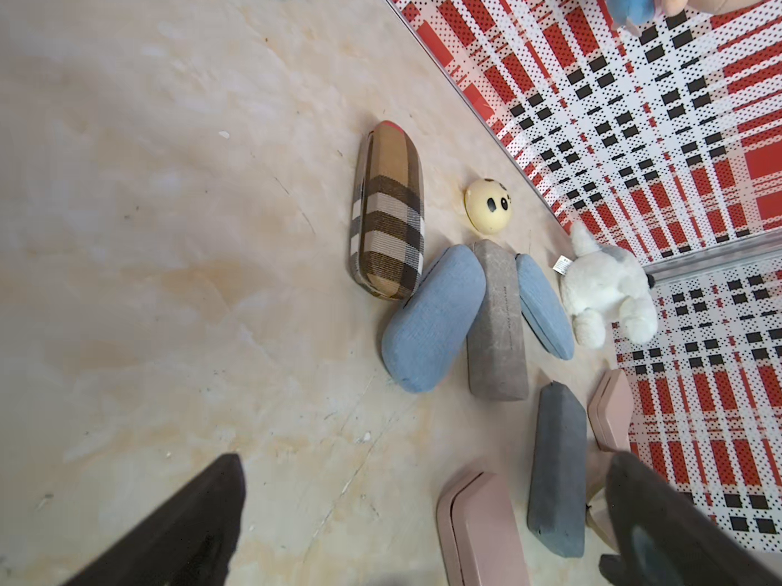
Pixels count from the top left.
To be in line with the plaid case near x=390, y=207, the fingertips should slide 26mm to the left.
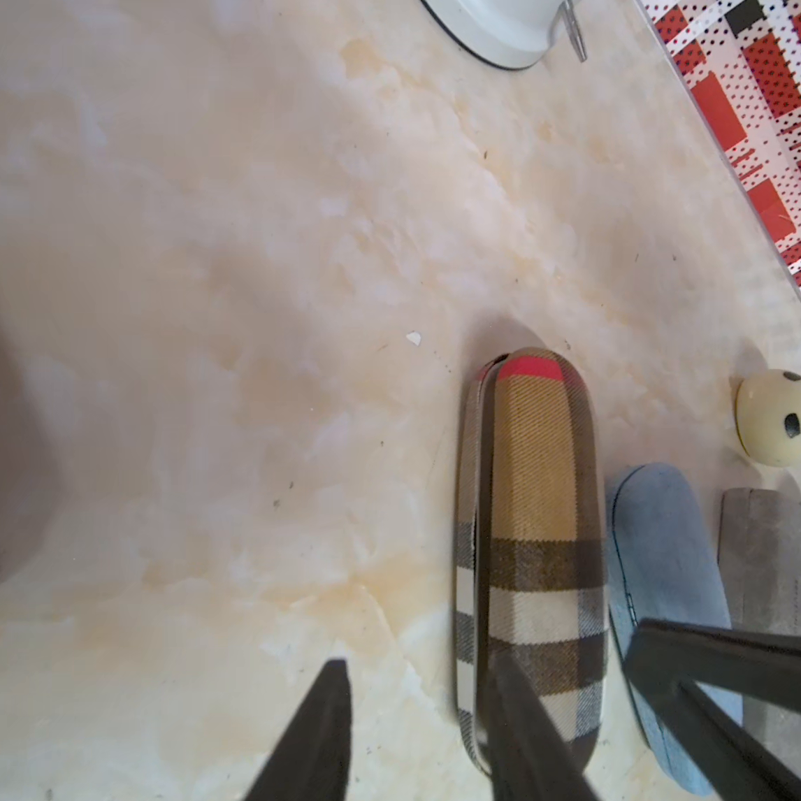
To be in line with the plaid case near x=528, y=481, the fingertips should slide 42mm to the right.
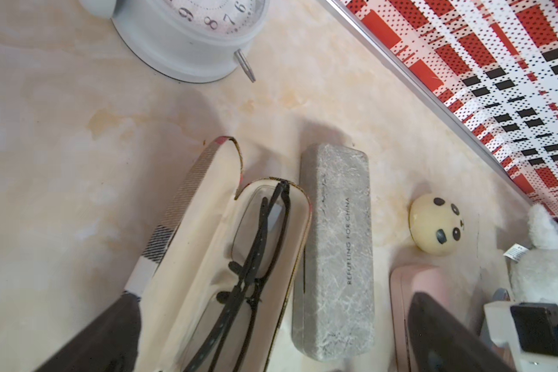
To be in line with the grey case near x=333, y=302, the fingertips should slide 48mm to the right.
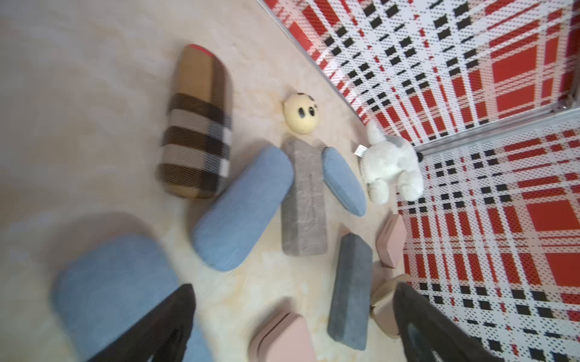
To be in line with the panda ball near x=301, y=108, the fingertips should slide 14mm to the right.
